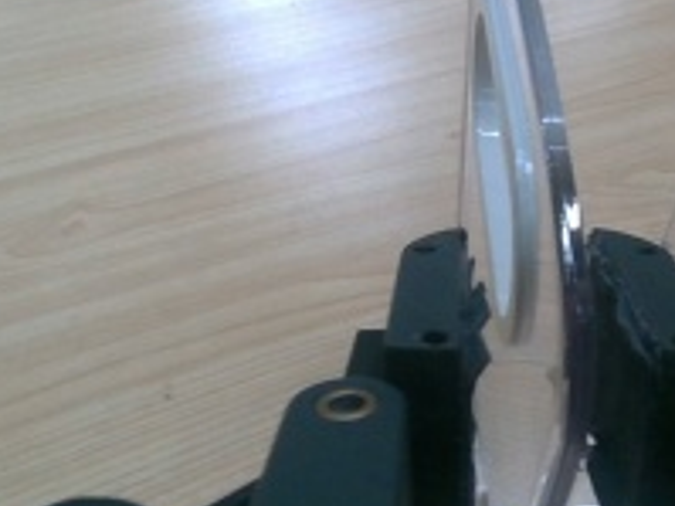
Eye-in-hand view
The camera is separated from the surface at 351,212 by 29.7 cm.
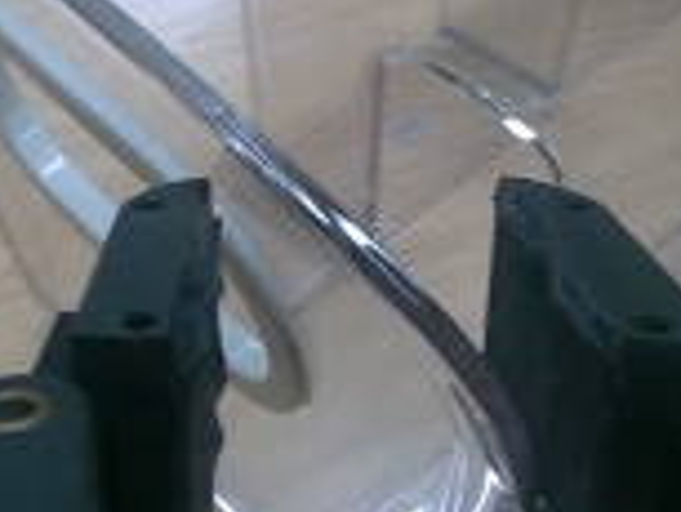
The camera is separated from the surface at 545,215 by 10.1 cm.
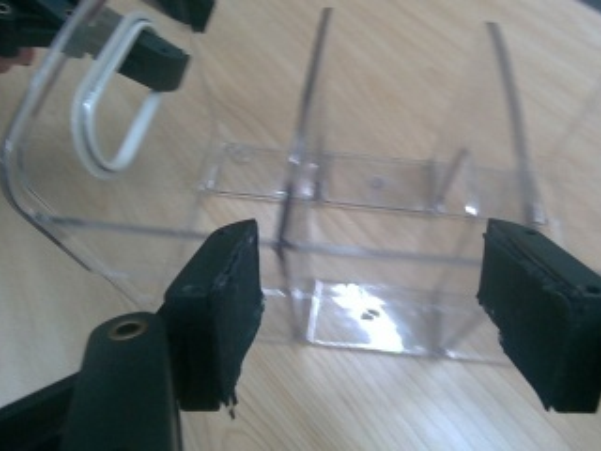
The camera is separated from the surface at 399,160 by 30.0 cm.
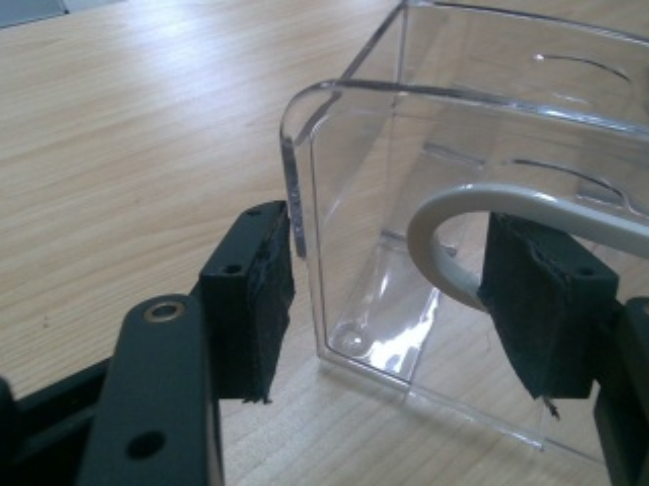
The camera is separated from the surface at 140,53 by 34.8 cm.
